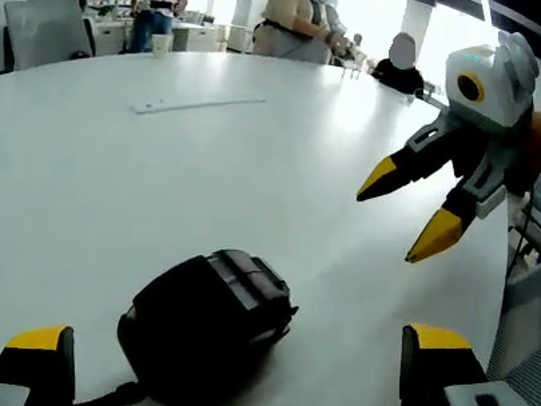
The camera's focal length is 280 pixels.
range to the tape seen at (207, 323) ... 0.100m
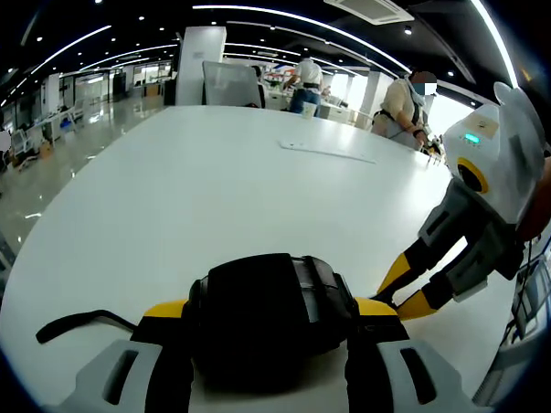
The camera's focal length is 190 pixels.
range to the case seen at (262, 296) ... 0.069m
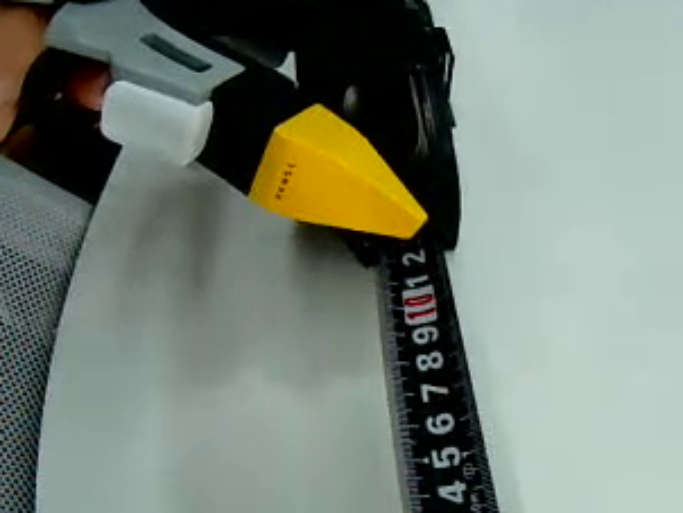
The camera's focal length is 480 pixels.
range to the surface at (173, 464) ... 0.161m
